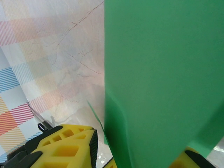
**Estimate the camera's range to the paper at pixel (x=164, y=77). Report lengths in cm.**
8.5 centimeters

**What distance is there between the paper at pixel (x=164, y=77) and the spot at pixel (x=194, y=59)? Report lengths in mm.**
19 millimeters

